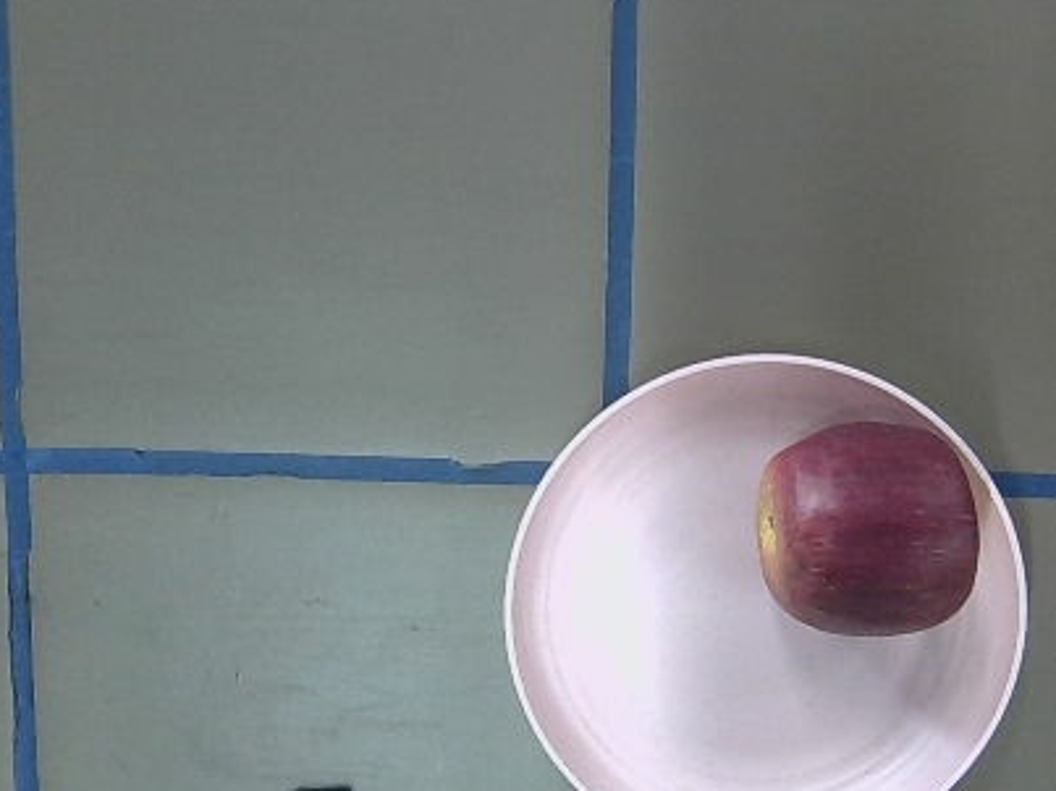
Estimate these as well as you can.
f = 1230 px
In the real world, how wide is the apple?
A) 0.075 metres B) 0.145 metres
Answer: A)
